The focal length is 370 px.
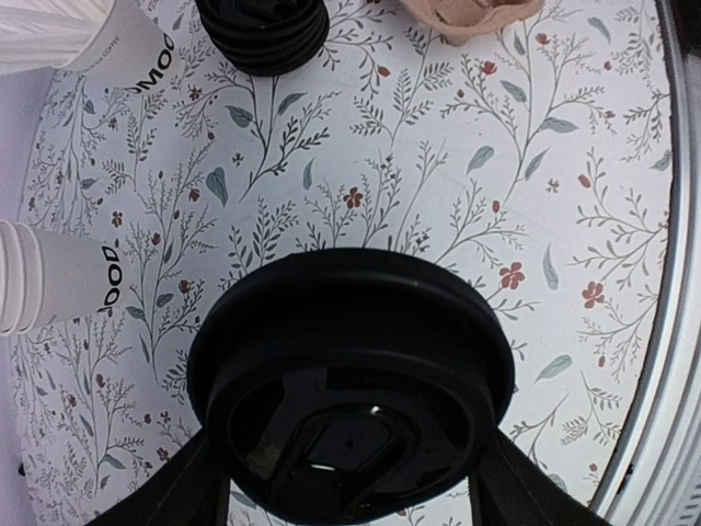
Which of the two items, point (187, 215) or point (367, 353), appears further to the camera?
point (187, 215)

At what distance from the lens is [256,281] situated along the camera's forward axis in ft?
0.250

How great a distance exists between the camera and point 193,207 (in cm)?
29.5

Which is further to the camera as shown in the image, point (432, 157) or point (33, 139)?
point (33, 139)

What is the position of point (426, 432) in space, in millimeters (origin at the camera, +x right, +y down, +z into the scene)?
(18, 40, 79)

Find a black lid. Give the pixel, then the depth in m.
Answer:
(351, 367), 0.069 m

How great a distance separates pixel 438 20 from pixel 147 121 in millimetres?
277

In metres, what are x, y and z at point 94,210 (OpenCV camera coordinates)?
(-0.264, -0.049, 0.327)

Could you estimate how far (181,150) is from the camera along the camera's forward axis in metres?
0.301

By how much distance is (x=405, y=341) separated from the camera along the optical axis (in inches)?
2.70

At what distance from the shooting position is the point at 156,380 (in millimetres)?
302

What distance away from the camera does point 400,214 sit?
0.255m

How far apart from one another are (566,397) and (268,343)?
244mm

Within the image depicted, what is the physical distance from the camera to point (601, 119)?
0.220 metres

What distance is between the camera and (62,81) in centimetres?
36.0

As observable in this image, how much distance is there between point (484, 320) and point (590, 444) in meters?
0.241

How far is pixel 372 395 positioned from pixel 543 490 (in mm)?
41

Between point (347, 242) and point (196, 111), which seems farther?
point (196, 111)
